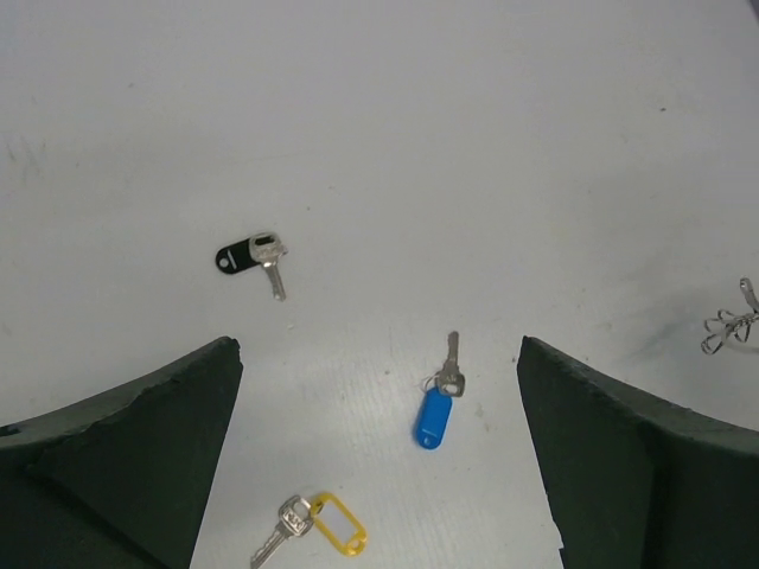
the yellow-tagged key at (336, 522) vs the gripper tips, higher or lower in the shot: lower
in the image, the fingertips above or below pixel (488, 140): below
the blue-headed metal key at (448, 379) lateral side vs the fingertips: right
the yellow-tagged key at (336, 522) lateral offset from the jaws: left 1.2 inches
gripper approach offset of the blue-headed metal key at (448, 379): 4.0 inches
